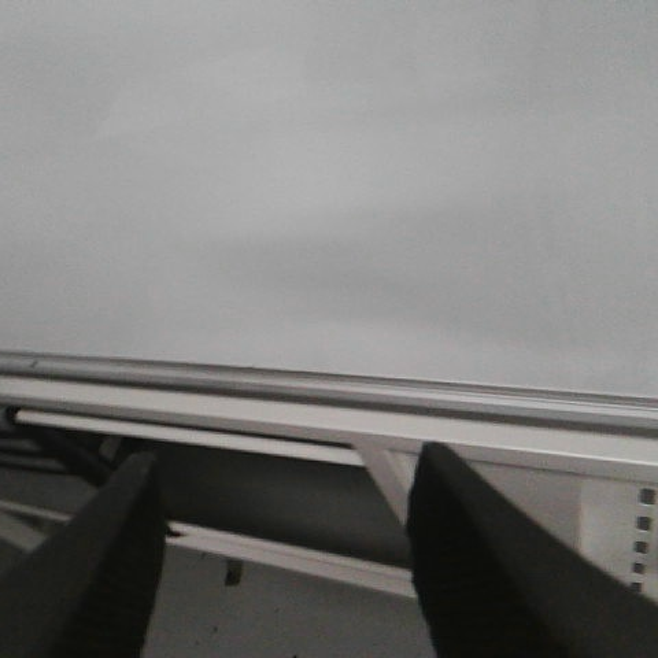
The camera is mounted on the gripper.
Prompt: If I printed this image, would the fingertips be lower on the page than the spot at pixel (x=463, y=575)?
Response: No.

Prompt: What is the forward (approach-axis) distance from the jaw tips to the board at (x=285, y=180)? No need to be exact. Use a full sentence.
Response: Along where the gripper points, the separation between its tips and the board at (x=285, y=180) is 5 in.

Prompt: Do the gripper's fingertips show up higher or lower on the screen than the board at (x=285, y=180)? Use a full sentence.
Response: In the image, the gripper's fingertips appear lower than the board at (x=285, y=180).

